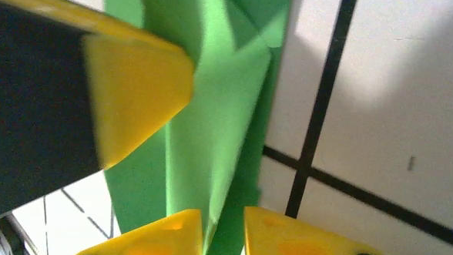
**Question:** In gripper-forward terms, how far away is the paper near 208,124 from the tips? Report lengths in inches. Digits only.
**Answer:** 1.1

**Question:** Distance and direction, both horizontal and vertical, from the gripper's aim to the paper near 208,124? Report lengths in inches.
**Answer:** 0.2 to the left; 0.8 up

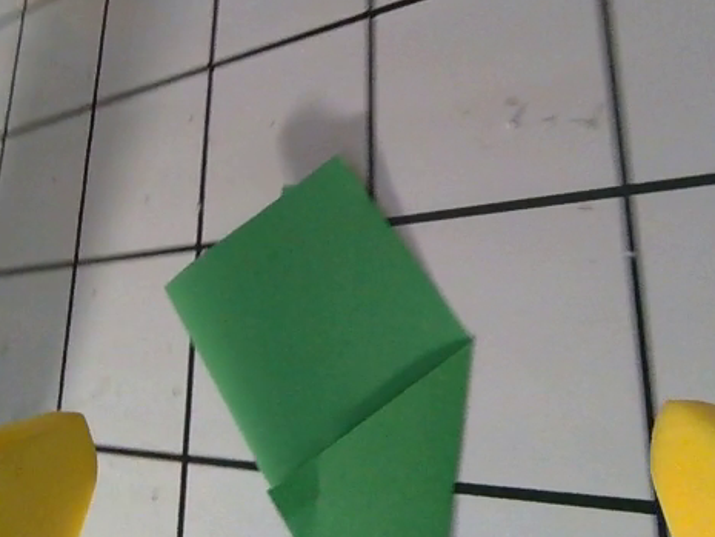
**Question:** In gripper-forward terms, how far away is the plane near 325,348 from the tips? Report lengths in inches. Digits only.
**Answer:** 5.0

